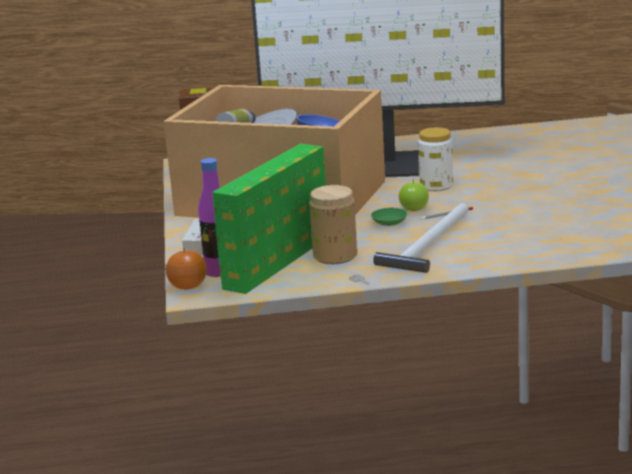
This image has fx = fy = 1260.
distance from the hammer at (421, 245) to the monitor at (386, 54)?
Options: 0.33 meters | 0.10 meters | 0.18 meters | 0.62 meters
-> 0.62 meters
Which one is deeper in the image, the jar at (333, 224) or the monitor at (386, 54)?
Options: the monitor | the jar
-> the monitor
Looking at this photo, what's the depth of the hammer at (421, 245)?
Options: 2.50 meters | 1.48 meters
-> 2.50 meters
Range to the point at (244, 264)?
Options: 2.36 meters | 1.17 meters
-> 2.36 meters
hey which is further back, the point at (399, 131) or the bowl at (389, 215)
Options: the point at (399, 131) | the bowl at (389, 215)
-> the point at (399, 131)
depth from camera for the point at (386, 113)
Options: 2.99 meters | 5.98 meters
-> 2.99 meters
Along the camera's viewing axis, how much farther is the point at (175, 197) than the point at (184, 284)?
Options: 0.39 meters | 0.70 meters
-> 0.39 meters
